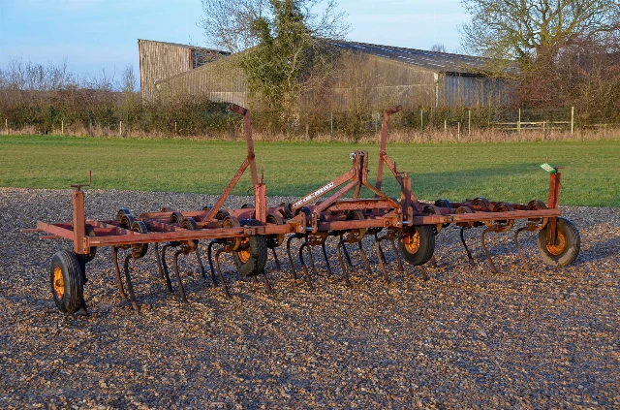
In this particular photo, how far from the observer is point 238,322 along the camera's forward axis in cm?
584

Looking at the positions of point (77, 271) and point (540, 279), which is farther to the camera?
point (540, 279)

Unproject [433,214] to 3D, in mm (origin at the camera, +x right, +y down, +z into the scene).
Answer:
(1177, 92, 7051)

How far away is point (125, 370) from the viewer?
472cm

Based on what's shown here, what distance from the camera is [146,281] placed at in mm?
7324

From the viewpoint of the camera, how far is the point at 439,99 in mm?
41938

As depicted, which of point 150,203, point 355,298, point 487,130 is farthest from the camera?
point 487,130

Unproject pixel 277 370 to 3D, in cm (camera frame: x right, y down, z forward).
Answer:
(-21, 106, 473)

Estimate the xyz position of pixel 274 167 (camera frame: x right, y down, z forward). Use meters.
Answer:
(-1.05, -1.12, 21.91)

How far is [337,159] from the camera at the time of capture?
2533cm

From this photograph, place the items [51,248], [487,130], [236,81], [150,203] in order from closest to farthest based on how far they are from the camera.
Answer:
[51,248] < [150,203] < [487,130] < [236,81]

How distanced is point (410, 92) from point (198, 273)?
36.3 m

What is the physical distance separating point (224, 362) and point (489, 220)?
3.40m

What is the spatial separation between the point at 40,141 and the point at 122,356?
35.0 m

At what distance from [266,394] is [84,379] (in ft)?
3.83

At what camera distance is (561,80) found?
3959cm

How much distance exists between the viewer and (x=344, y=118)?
38.4 metres

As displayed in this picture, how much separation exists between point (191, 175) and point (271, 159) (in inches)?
276

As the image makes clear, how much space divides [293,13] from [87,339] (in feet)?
121

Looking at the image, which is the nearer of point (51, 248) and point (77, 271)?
point (77, 271)

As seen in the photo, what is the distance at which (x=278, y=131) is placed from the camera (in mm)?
39344

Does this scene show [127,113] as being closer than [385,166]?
No

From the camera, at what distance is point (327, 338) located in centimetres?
542
